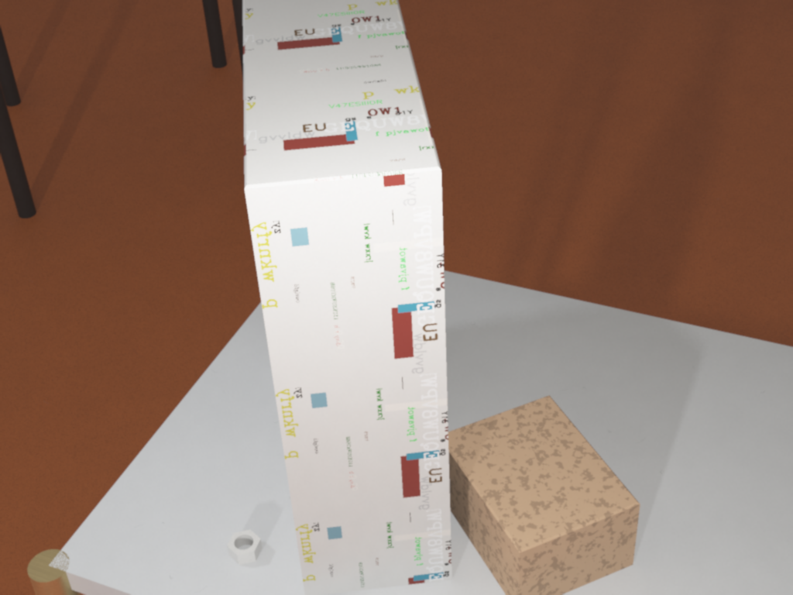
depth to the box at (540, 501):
49 cm.
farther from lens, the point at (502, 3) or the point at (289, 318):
The point at (502, 3).
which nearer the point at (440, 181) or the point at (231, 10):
The point at (440, 181).
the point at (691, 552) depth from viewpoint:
51 cm.
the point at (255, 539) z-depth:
52 cm.
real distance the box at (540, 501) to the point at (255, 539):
13 cm.
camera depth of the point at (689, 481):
55 cm.
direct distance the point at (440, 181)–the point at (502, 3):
209 cm.
